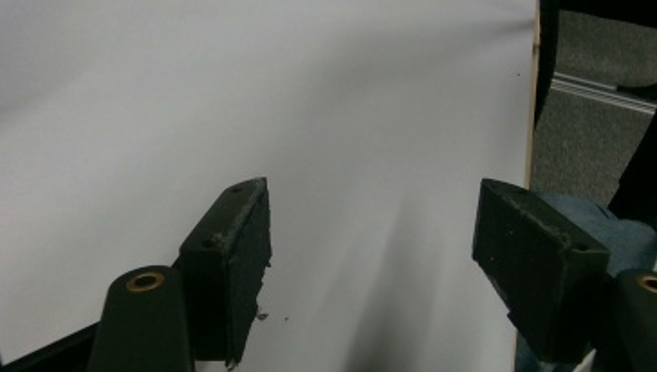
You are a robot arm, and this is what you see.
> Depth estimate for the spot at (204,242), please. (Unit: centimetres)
7.2
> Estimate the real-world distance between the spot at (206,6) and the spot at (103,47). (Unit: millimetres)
68
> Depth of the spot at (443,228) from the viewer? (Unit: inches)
6.3
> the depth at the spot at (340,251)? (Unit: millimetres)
154
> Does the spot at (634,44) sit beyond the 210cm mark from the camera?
no
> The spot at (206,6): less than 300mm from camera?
yes
